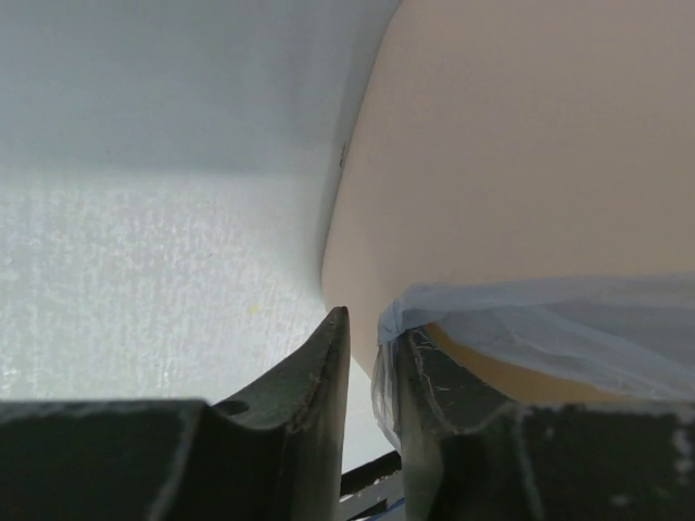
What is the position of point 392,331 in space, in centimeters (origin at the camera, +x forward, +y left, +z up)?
(13.4, -1.3, -2.1)

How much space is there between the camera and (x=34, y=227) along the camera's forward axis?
13.4cm

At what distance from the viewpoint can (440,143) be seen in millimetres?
140

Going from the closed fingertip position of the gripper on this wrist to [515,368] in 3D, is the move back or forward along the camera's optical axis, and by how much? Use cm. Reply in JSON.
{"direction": "back", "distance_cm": 2.5}

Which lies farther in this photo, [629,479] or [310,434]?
[310,434]

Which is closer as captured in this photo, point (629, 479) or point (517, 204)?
point (629, 479)

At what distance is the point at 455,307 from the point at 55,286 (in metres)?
0.120

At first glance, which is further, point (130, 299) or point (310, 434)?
point (130, 299)

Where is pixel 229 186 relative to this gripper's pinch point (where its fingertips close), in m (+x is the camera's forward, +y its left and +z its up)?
(0.012, 0.047, 0.044)

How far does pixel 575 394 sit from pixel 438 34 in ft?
0.363

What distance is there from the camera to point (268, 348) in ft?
0.712

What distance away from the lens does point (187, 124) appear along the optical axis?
14.2 centimetres

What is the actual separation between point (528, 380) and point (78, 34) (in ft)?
0.468

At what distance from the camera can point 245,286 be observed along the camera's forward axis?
189 millimetres

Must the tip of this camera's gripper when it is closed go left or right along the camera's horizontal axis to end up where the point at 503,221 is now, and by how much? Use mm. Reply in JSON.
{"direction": "right", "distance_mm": 34}

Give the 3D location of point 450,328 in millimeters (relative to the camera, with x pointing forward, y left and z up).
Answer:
(137, -31, -20)

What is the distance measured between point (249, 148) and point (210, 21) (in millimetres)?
40

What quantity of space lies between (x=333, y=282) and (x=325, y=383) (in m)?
0.114

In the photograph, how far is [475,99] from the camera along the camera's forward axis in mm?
129

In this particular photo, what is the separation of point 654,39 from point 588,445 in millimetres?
96

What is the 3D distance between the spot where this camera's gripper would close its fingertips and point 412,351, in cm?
4.7

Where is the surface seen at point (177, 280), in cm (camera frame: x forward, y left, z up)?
(16.9, 6.0, -0.7)

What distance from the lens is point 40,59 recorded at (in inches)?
4.52

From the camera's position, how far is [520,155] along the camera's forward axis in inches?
4.61

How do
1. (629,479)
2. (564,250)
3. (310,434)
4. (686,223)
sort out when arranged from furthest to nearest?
(564,250) → (686,223) → (310,434) → (629,479)

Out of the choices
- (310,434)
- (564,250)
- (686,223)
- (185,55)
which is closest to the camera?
(310,434)

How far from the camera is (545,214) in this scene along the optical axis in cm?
11.2
